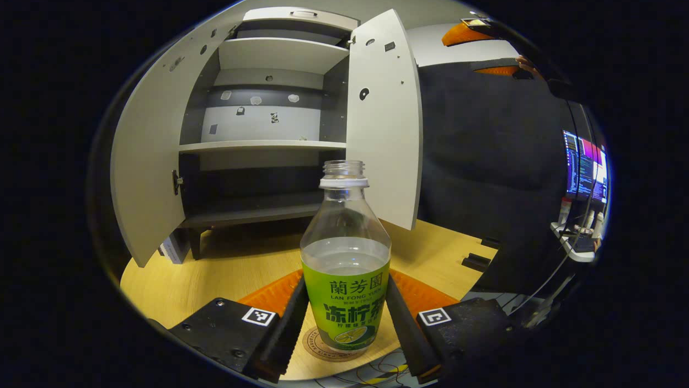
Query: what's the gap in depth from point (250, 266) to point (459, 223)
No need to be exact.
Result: Roughly 65 cm.
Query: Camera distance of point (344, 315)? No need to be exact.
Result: Roughly 9 cm.
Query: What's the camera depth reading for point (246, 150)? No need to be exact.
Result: Roughly 55 cm.
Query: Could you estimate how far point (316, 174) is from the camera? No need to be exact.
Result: Roughly 71 cm.
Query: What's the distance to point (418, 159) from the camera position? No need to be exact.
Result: Roughly 28 cm.
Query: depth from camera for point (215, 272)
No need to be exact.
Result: Roughly 30 cm.
